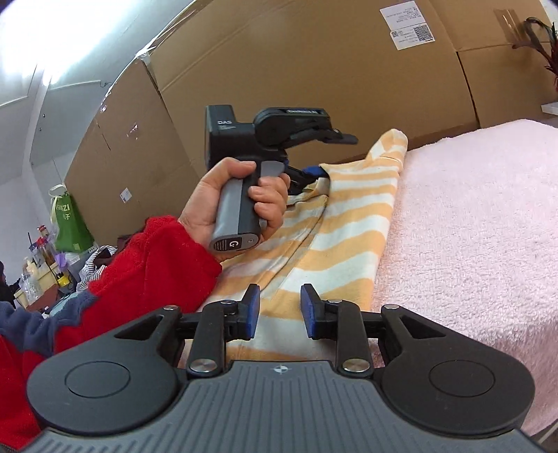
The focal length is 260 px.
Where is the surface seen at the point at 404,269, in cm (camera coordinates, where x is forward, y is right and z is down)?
(14.8, 7.5, 2.4)

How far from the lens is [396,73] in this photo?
1.206ft

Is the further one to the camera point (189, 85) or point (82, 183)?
point (82, 183)

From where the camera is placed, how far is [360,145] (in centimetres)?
46.5

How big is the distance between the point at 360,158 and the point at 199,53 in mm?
416

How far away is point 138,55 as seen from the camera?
19.52 inches

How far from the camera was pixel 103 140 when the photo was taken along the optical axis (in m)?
0.664

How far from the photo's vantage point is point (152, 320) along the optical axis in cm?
7.9

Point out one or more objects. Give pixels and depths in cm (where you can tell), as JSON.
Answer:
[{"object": "counter", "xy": [471, 227], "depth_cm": 14.3}, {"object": "striped garment", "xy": [349, 244]}]

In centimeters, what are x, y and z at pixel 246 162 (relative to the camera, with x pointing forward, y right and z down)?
(24.4, -3.7, -6.7)

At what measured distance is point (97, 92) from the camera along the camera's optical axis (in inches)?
78.44

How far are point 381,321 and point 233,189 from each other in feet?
0.612

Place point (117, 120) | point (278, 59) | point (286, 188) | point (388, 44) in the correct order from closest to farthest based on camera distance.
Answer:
point (286, 188) → point (388, 44) → point (278, 59) → point (117, 120)

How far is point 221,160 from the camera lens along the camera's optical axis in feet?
0.787

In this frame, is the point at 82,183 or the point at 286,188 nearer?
the point at 286,188

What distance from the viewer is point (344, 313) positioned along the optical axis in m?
0.090

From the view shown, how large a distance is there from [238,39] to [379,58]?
0.911ft

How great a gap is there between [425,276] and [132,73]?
0.797 m
